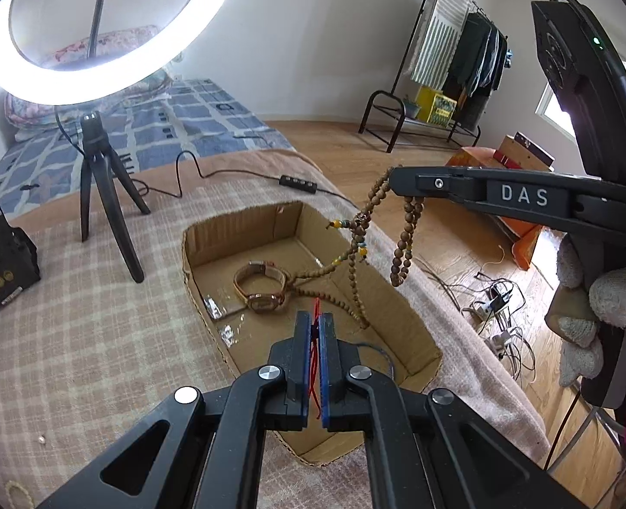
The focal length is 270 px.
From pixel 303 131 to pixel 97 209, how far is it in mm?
1505

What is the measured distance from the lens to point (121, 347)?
0.212 meters

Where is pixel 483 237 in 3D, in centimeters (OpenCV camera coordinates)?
(91.2, -8.7, 121.4)

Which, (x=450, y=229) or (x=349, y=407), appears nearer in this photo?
(x=349, y=407)

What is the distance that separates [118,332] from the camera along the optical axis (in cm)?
22.2

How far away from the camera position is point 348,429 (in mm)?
68

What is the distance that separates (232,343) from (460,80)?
2278mm

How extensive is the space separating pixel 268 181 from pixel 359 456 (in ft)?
1.456

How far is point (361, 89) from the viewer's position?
1.780 metres

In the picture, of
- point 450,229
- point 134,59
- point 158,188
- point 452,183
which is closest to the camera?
point 452,183

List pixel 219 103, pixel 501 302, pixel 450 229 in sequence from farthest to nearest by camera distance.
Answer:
pixel 450 229, pixel 219 103, pixel 501 302

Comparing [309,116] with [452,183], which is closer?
[452,183]

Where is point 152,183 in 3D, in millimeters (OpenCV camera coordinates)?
(-284, -125, 400)

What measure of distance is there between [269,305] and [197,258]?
0.347ft

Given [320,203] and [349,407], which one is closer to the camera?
[349,407]

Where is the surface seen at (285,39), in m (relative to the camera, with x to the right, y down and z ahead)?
(-0.167, -1.302, 1.226)

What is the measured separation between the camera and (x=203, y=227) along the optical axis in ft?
0.915

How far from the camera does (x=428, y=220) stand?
117.6cm

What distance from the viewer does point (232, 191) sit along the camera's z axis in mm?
427

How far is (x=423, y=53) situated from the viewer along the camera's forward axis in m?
1.294

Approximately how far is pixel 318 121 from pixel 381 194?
6.258 feet

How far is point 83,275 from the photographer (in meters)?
0.249

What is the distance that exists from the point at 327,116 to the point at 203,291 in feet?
6.307
